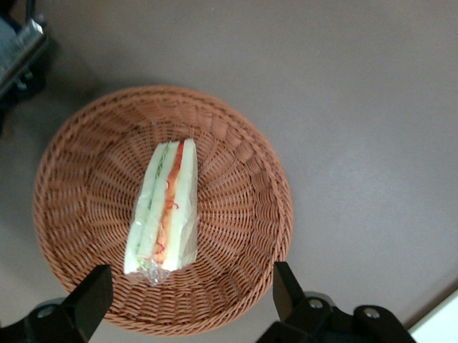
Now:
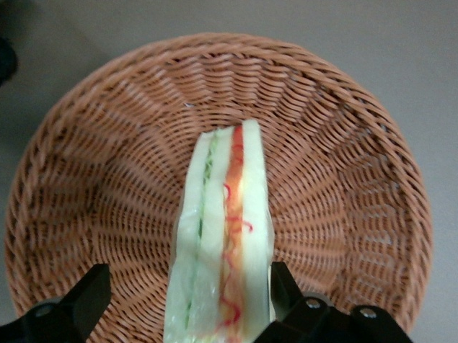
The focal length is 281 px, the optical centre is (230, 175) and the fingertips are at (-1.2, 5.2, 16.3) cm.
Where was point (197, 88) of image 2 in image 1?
[158, 114]
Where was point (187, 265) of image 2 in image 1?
[140, 224]
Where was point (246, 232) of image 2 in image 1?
[174, 209]
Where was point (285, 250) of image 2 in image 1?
[212, 225]
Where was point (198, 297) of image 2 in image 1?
[144, 241]
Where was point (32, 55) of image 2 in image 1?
[55, 77]
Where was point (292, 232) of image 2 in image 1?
[217, 213]
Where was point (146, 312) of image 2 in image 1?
[118, 253]
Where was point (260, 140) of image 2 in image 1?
[192, 154]
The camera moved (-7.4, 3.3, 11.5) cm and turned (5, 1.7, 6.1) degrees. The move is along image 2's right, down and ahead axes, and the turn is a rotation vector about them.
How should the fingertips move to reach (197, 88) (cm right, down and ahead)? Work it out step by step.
In image 1: (158, 114)
Lens distortion: small
With the camera's turn undone = (158, 114) rotated by (-5, -1.7, -6.1) degrees = (145, 147)
Disparity in y = 147 - 88 = 59 px
Pixels from centre = 147 - 175 = -28 px
Depth = (focal length × move down - pixels from centre × move ahead) / disparity = (281 × 3.3 - (-28) × 11.5) / 59 = (927.3 - (-322)) / 59 = 1249.3 / 59 = 21.2 cm
Right of the camera = (x - centre x) × depth / focal length = (197 - 230) × 21.2 / 281 = -2.5 cm
Down from the camera = (y - centre y) × depth / focal length = (88 - 175) × 21.2 / 281 = -6.6 cm
Offset = (right, down, depth) - fingertips = (-2.5, -6.6, 21.2) - (-1.2, 5.2, 16.3) = (-1.3, -11.8, 4.9) cm
Would the fingertips close on that exact spot? no
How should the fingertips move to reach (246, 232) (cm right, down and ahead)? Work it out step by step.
In image 1: (174, 209)
Lens distortion: small
With the camera's turn undone = (174, 209) rotated by (-5, -1.7, -6.1) degrees = (170, 241)
Disparity in x = 170 - 246 = -76 px
Pixels from centre = 170 - 230 = -60 px
Depth = (focal length × move right - pixels from centre × move ahead) / disparity = (281 × (-7.4) - (-60) × 11.5) / (-76) = (-2079.4 - (-690)) / (-76) = -1389.4 / (-76) = 18.3 cm
Right of the camera = (x - centre x) × depth / focal length = (246 - 230) × 18.3 / 281 = 1.0 cm
Down from the camera = (y - centre y) × depth / focal length = (232 - 175) × 18.3 / 281 = 3.7 cm
Offset = (right, down, depth) - fingertips = (1.0, 3.7, 18.3) - (-1.2, 5.2, 16.3) = (2.2, -1.5, 2.0) cm
Would the fingertips close on that exact spot? no
